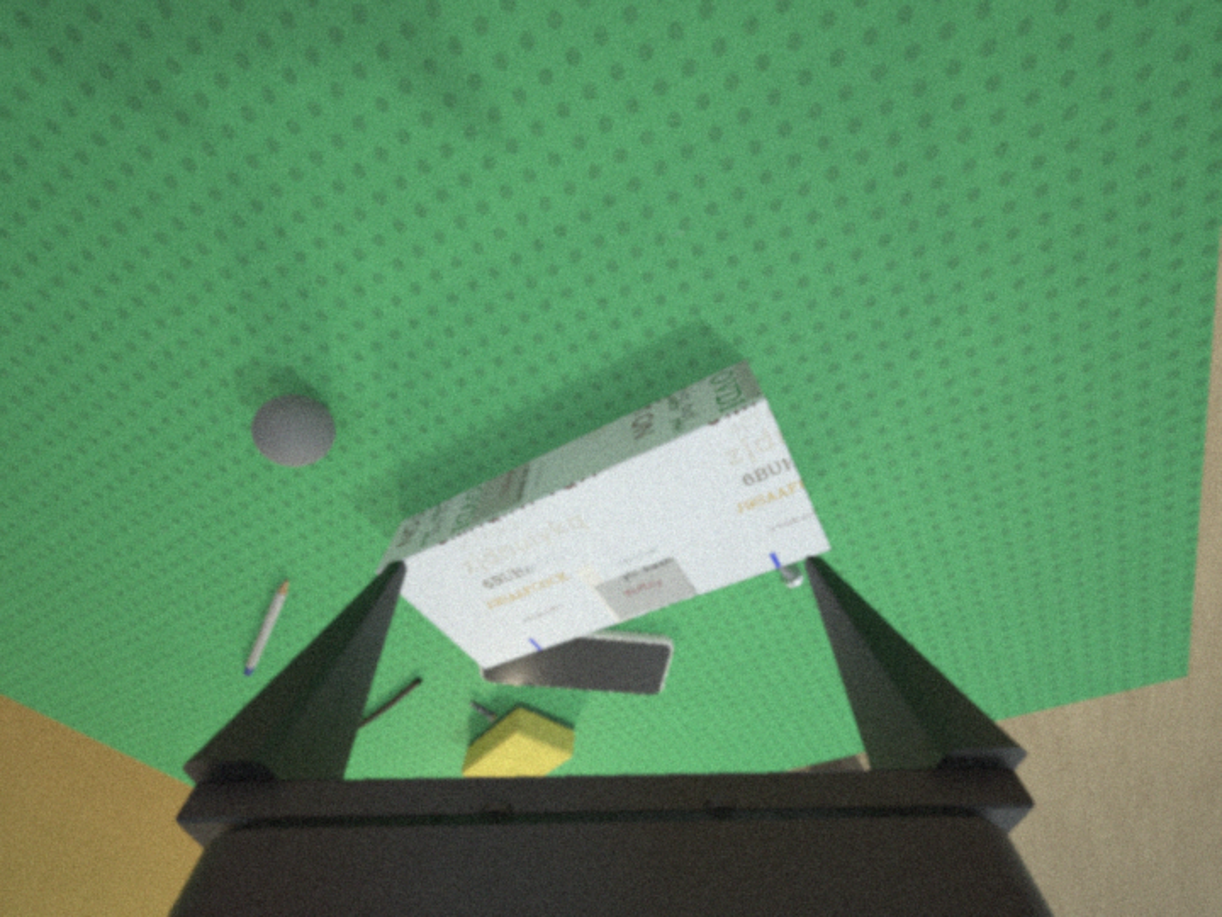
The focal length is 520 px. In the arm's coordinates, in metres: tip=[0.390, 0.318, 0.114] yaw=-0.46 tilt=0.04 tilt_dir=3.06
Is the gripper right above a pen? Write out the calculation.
Pen: at (267, 627)
Spot straight below the gripper: (614, 338)
Gap right in the picture: about -0.269 m
Gap up in the picture: about -0.232 m
Picture right, in the arm's axes = (cos(yaw), sin(yaw)) = (cos(-0.46), sin(-0.46)) = (0.896, -0.444)
Picture up, in the arm's axes = (-sin(yaw), cos(yaw)) = (0.444, 0.896)
Move = gap right * picture right + gap up * picture up = -0.269 * (0.896, -0.444) + (-0.232) * (0.444, 0.896) = (-0.344, -0.088) m
New position = tip + move = (0.390, 0.318) + (-0.344, -0.088) = (0.046, 0.230) m
Distance to move = sqrt((-0.344)^2 + (-0.088)^2) = 0.355 m
Lined up (within 0.02 m)? 0.355 >= 0.02, so no
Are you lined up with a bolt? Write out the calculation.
Bolt: at (791, 574)
Spot straight below the gripper: (614, 338)
Gap right in the picture: about 0.121 m
Gap up in the picture: about -0.162 m
Picture right, in the arm's axes = (cos(yaw), sin(yaw)) = (cos(-0.46), sin(-0.46)) = (0.896, -0.444)
Picture up, in the arm's axes = (-sin(yaw), cos(yaw)) = (0.444, 0.896)
Move = gap right * picture right + gap up * picture up = 0.121 * (0.896, -0.444) + (-0.162) * (0.444, 0.896) = (0.036, -0.199) m
New position = tip + move = (0.390, 0.318) + (0.036, -0.199) = (0.426, 0.119) m
Distance to move = sqrt(0.036^2 + (-0.199)^2) = 0.202 m
Lined up (within 0.02 m)? 0.202 >= 0.02, so no
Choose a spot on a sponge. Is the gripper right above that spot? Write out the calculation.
Sponge: at (520, 744)
Spot straight below the gripper: (614, 338)
Gap right in the picture: about -0.081 m
Gap up in the picture: about -0.355 m
Picture right, in the arm's axes = (cos(yaw), sin(yaw)) = (cos(-0.46), sin(-0.46)) = (0.896, -0.444)
Picture up, in the arm's axes = (-sin(yaw), cos(yaw)) = (0.444, 0.896)
Move = gap right * picture right + gap up * picture up = -0.081 * (0.896, -0.444) + (-0.355) * (0.444, 0.896) = (-0.230, -0.282) m
New position = tip + move = (0.390, 0.318) + (-0.230, -0.282) = (0.160, 0.036) m
Distance to move = sqrt((-0.230)^2 + (-0.282)^2) = 0.364 m
Lined up (within 0.02 m)? 0.364 >= 0.02, so no
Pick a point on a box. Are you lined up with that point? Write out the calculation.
Box: at (613, 523)
Spot straight below the gripper: (614, 338)
Gap right in the picture: about 0.000 m
Gap up in the picture: about -0.088 m
Picture right, in the arm's axes = (cos(yaw), sin(yaw)) = (cos(-0.46), sin(-0.46)) = (0.896, -0.444)
Picture up, in the arm's axes = (-sin(yaw), cos(yaw)) = (0.444, 0.896)
Move = gap right * picture right + gap up * picture up = 0.000 * (0.896, -0.444) + (-0.088) * (0.444, 0.896) = (-0.039, -0.079) m
New position = tip + move = (0.390, 0.318) + (-0.039, -0.079) = (0.351, 0.239) m
Distance to move = sqrt((-0.039)^2 + (-0.079)^2) = 0.088 m
Lined up (within 0.02 m)? 0.088 >= 0.02, so no
